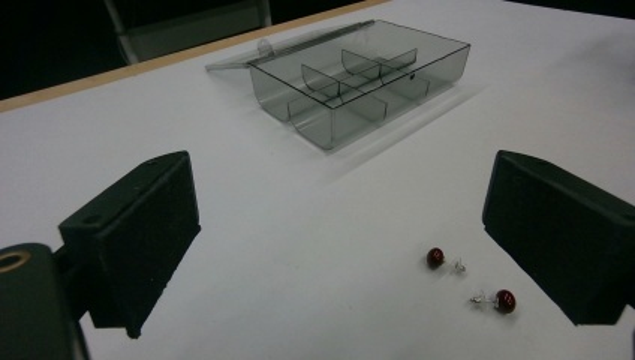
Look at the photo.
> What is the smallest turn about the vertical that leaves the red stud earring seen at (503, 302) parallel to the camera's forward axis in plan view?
55°
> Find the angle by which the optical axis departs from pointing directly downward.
49°
